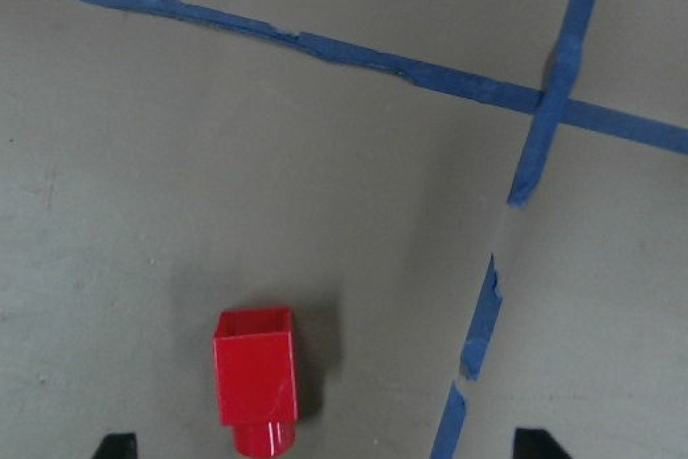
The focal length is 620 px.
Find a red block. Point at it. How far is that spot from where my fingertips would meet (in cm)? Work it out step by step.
Where the fingertips would meet: at (321, 445), depth ≈ 16.0 cm
Red block: at (252, 343), depth ≈ 23.7 cm
Ahead = object depth - fingertip depth = 23.7 - 16.0 = 7.7 cm
Right of the fingertips ≈ -2.1 cm
Down from the fingertips ≈ -1.2 cm
Total distance = sqrt(ahead^2 + right^2 + down^2) = sqrt(7.7^2 + (-2.1)^2 + (-1.2)^2) = 8.1 cm
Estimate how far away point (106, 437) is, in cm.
27.9
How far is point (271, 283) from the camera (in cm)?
26.5
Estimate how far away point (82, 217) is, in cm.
26.2
